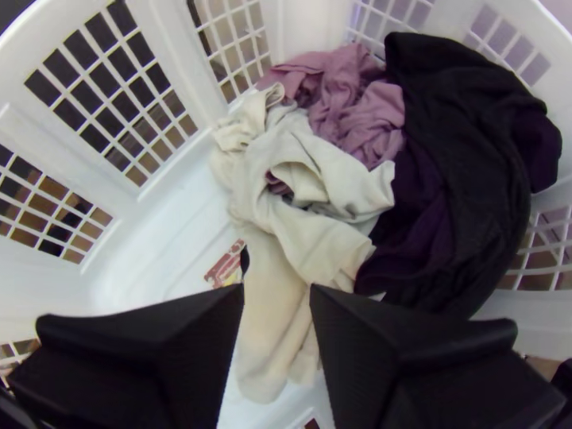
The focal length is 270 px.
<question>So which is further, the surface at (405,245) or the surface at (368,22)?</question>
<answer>The surface at (368,22)</answer>
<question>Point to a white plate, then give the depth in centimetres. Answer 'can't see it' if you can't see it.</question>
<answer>can't see it</answer>
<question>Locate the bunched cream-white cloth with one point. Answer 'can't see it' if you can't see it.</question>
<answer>(295,191)</answer>
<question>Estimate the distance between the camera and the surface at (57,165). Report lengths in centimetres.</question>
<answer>Approximately 17.9 centimeters</answer>
